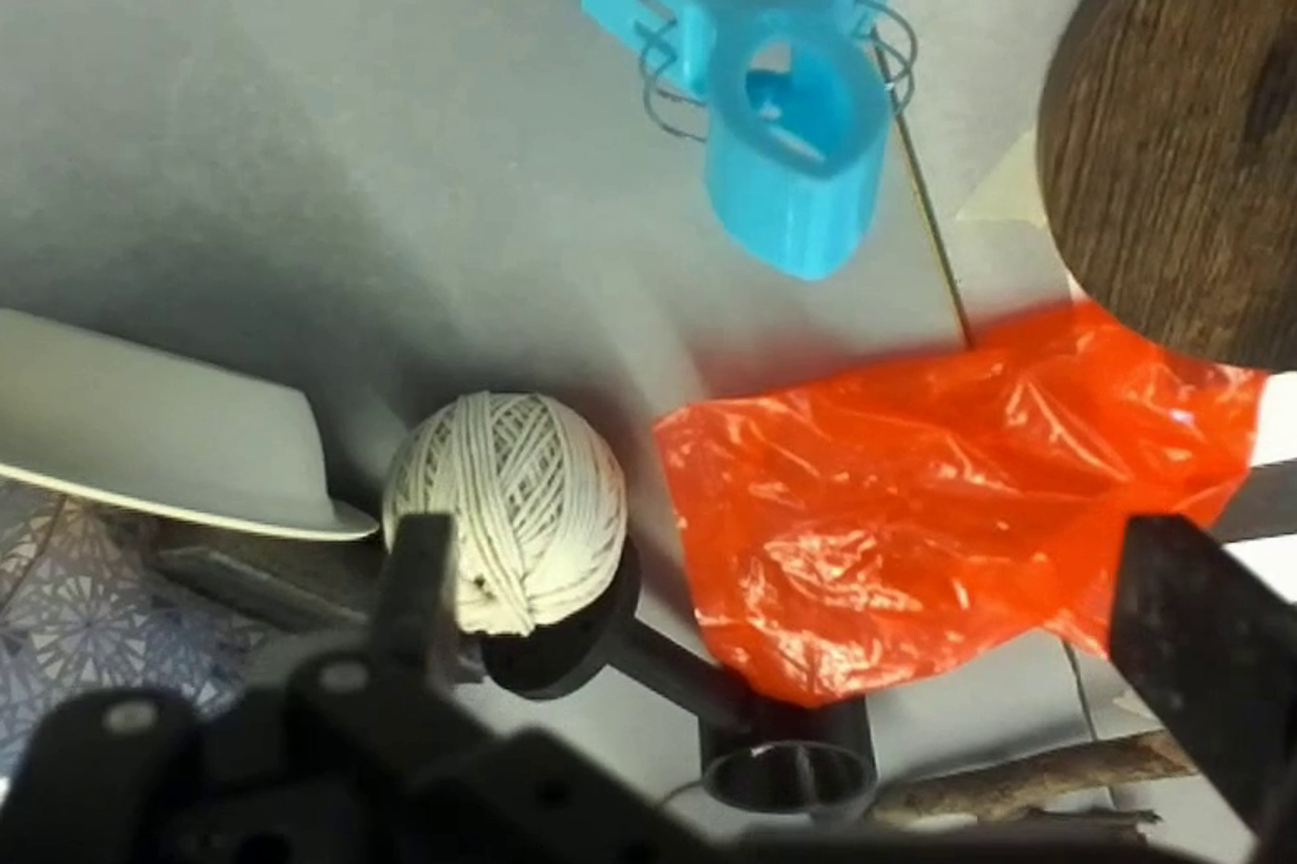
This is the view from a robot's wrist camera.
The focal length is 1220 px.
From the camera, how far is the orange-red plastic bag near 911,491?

That's 15.5 in.

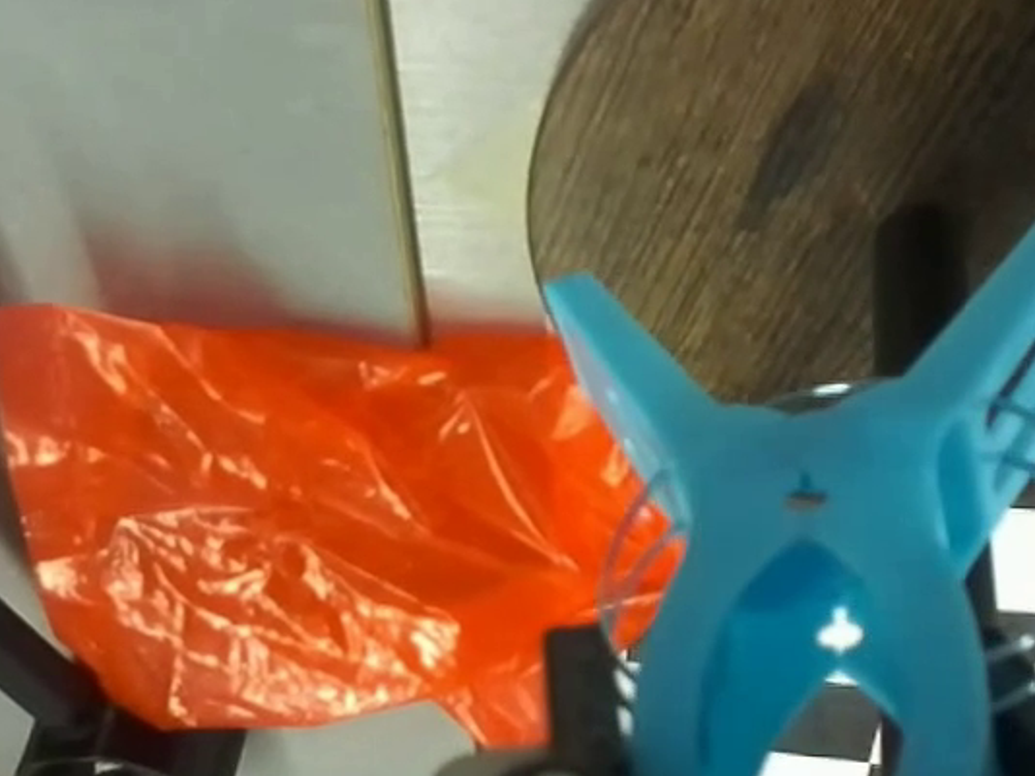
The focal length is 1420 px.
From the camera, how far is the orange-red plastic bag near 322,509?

That's 14.9 in.

